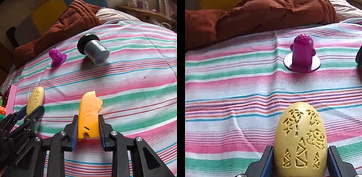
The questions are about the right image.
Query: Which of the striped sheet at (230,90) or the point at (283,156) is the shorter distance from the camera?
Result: the point at (283,156)
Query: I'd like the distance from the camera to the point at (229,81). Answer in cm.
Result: 19.9 centimeters
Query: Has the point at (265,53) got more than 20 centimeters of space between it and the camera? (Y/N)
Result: Y
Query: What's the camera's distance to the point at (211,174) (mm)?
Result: 107 millimeters
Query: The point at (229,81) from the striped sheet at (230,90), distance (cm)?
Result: 1.9 centimeters
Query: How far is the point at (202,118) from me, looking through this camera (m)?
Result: 0.155 meters
